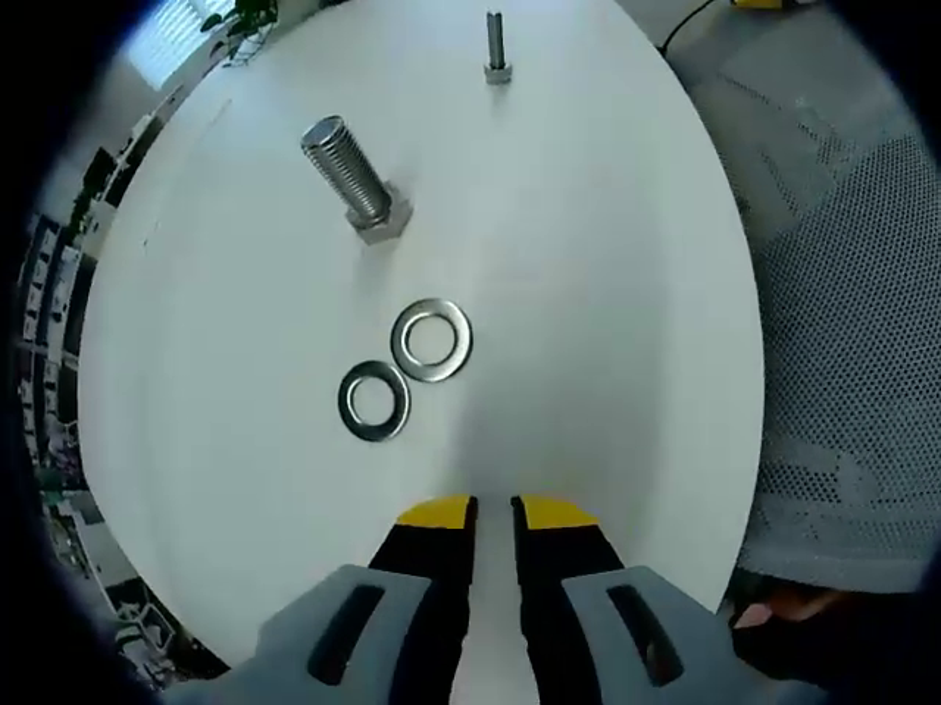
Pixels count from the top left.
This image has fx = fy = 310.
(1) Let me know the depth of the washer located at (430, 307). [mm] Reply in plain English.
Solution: The z-distance from the camera to the washer located at (430, 307) is 141 millimeters.
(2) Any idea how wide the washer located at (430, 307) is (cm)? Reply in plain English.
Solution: Measured across, the washer located at (430, 307) comes to 3.7 centimeters.
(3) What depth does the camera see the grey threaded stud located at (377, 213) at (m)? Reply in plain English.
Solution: The estimated depth of the grey threaded stud located at (377, 213) from the camera is 0.135 meters.
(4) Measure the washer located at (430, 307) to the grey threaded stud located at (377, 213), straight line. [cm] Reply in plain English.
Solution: The distance from the washer located at (430, 307) to the grey threaded stud located at (377, 213) is 5.6 centimeters.
